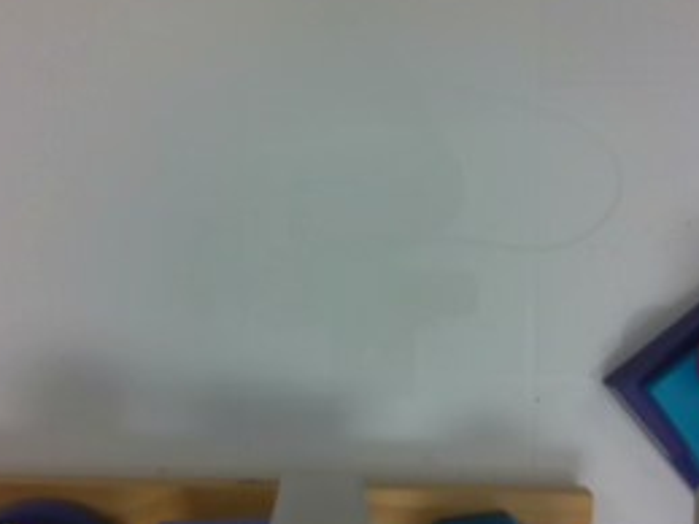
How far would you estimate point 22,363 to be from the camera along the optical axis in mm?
364

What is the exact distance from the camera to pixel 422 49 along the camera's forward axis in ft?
1.20

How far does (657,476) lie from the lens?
37.6 cm

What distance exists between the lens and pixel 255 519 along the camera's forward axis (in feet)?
1.07

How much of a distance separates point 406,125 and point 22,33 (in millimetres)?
169

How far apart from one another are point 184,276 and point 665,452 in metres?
0.22

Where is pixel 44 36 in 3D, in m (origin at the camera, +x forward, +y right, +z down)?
(0.360, -0.131, -0.097)

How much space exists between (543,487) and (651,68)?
0.19m

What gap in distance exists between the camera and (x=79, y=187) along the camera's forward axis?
1.189 ft

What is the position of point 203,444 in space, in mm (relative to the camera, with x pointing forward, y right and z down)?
(368, -65, 81)

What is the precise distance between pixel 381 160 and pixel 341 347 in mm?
85

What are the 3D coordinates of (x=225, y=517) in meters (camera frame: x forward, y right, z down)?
(0.350, -0.053, 0.108)

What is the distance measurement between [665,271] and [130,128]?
0.24 metres

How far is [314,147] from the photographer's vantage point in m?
0.36

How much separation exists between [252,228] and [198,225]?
0.02 m

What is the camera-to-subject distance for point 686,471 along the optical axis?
1.192 feet

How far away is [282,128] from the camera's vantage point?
364 millimetres

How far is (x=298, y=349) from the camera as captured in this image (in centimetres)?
36.8
